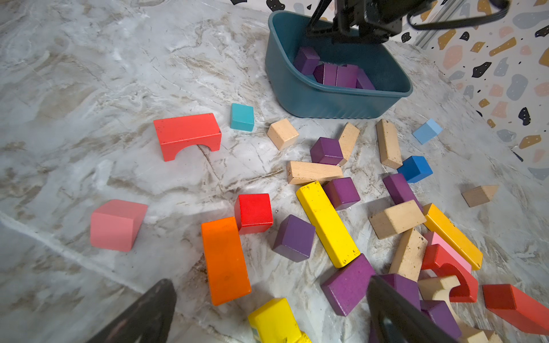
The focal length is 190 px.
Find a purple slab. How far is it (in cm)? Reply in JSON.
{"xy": [347, 284], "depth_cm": 18.8}
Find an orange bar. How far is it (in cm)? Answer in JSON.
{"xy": [225, 261], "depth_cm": 15.1}
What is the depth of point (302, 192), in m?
0.216
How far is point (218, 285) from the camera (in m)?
0.143
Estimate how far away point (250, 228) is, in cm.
17.9
